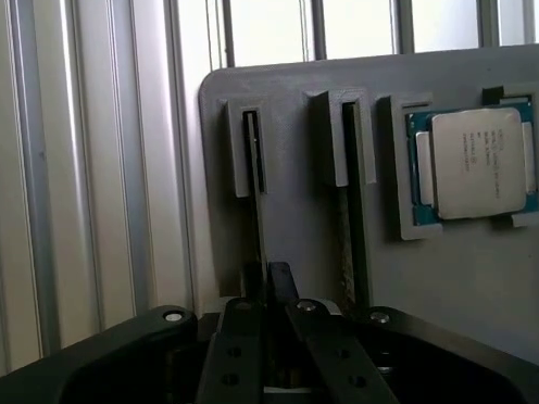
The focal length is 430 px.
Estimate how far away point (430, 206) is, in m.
0.165
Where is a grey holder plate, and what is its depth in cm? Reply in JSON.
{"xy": [497, 280], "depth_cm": 18.2}
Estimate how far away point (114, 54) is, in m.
0.176
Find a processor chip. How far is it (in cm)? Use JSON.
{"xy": [477, 147], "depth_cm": 16.4}
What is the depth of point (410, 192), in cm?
16.6
